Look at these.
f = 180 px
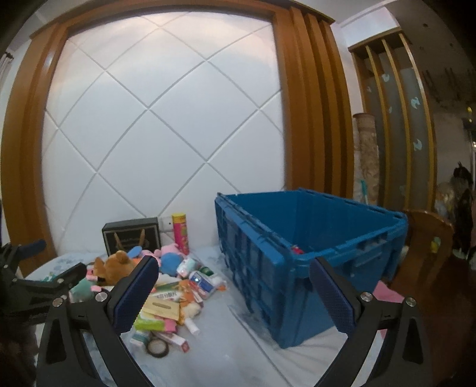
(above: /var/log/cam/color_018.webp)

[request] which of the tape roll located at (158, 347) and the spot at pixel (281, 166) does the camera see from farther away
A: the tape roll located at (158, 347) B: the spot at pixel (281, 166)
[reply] B: the spot at pixel (281, 166)
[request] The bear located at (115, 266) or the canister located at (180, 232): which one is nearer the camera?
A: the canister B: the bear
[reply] B: the bear
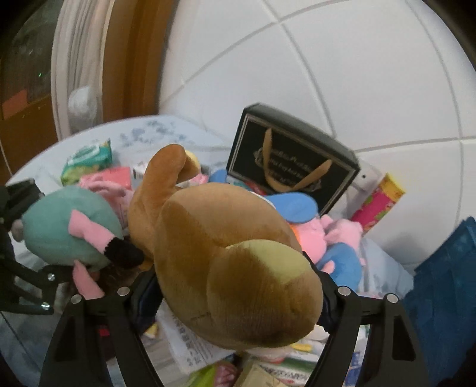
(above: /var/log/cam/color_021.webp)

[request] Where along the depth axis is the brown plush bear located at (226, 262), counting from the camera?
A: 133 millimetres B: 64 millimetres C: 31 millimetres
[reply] B: 64 millimetres
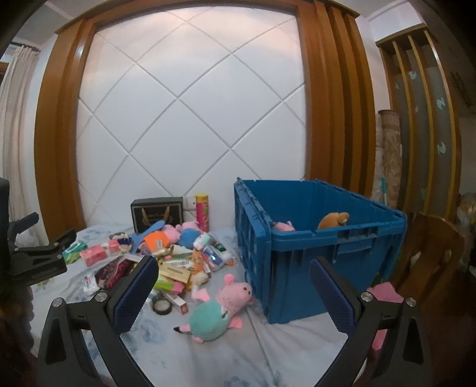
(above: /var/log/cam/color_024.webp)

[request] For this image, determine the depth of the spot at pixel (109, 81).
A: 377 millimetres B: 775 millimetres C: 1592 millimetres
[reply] B: 775 millimetres
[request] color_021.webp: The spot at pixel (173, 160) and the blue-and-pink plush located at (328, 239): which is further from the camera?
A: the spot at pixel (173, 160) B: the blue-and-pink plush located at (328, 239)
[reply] B: the blue-and-pink plush located at (328, 239)
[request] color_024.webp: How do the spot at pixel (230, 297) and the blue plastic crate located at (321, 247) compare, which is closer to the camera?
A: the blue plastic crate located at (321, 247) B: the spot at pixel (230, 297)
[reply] A: the blue plastic crate located at (321, 247)
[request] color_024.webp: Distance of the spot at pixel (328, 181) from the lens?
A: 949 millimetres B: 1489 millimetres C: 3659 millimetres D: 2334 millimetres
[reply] A: 949 millimetres
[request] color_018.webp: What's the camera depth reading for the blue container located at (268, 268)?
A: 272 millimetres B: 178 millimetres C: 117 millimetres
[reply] A: 272 millimetres
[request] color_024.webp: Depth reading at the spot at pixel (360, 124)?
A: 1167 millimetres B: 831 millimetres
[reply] B: 831 millimetres
